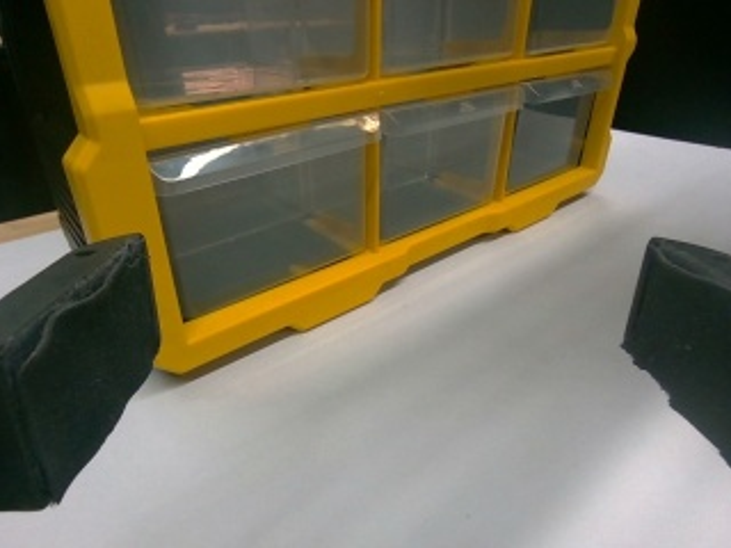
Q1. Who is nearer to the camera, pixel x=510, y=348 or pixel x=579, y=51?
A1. pixel x=510, y=348

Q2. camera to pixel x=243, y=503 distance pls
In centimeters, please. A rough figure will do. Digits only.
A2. 18

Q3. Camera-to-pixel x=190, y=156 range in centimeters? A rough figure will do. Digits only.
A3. 19

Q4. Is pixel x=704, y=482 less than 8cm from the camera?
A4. no

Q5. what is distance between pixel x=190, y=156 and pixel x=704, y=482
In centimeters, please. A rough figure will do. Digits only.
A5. 23

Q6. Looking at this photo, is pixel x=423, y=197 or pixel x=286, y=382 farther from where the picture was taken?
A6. pixel x=423, y=197

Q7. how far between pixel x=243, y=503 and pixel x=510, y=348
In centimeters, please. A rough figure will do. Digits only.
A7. 15

